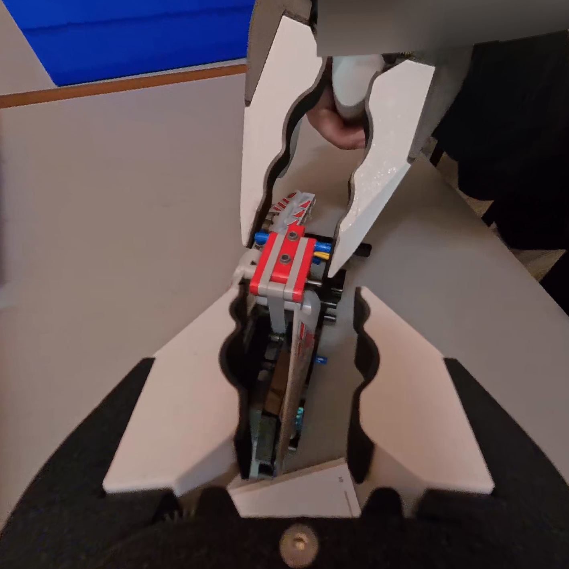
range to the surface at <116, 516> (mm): 54
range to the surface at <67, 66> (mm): 393
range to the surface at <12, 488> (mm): 178
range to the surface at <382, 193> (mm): 159
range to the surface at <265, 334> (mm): 166
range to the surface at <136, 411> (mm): 76
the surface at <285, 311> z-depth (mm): 158
